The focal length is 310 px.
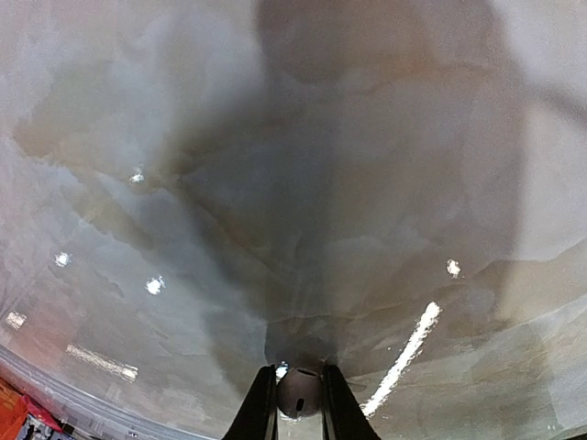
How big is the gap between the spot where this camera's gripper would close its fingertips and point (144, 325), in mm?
56

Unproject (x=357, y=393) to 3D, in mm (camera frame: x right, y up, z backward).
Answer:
(23, -65, -102)

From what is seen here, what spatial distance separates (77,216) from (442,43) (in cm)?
9.1

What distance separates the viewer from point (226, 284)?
0.245 ft

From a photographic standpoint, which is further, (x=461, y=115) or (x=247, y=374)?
(x=247, y=374)

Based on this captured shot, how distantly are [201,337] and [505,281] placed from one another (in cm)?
8.9

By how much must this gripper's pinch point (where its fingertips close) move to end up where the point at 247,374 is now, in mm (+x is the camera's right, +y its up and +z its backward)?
(-18, -4, -10)

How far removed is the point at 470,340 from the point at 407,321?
24mm

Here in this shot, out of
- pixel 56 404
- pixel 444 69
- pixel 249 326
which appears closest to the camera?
pixel 444 69

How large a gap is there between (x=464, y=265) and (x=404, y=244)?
0.053 feet

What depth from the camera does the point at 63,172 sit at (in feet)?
0.205

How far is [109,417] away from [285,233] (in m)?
0.319

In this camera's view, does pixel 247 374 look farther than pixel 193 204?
Yes

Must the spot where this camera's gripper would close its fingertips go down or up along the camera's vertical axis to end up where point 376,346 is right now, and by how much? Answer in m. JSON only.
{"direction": "up", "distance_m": 0.017}

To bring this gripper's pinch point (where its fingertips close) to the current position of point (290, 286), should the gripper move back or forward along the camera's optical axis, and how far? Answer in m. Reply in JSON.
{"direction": "back", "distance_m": 0.022}

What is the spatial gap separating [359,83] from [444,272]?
0.044 metres

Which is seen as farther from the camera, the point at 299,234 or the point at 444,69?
the point at 299,234

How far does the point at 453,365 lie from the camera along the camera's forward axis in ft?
0.278

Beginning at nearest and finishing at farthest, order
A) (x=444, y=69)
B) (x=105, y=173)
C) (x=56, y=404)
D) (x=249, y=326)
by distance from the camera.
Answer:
(x=444, y=69)
(x=105, y=173)
(x=249, y=326)
(x=56, y=404)

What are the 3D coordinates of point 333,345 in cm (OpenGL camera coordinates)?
(1.1, -3.6, -8.4)

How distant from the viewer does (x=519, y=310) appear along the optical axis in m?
0.067

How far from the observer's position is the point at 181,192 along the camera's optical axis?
0.199 feet

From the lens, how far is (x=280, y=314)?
7.9 cm

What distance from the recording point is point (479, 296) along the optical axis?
66mm

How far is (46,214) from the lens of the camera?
0.072 metres

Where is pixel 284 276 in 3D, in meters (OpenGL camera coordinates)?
(-0.002, -0.013, -0.070)

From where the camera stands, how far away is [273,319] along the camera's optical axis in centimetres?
8.0
